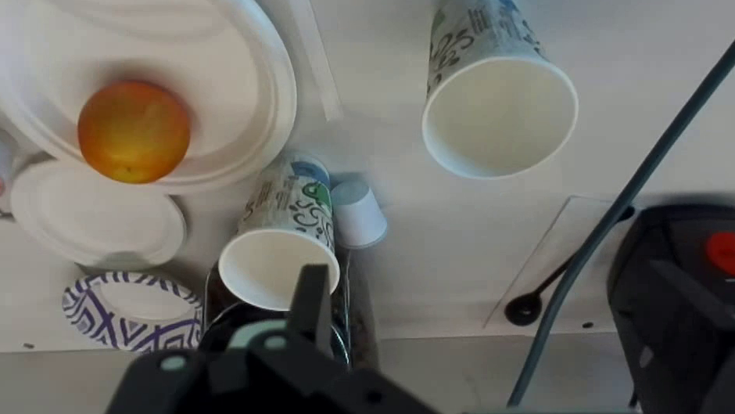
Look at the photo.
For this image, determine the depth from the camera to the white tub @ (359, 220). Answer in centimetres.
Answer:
About 51.1 cm from the camera.
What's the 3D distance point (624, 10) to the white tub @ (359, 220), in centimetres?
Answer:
The distance is about 26.3 cm.
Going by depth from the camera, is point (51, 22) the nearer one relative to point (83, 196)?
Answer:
yes
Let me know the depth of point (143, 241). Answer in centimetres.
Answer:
54.5 cm.
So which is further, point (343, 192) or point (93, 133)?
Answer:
That would be point (343, 192).
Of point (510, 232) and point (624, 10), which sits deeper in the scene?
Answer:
Looks like point (510, 232).
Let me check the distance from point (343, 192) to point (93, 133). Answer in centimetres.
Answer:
I get 20.6 cm.
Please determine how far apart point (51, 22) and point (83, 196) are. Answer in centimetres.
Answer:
Estimated: 16.7 cm.
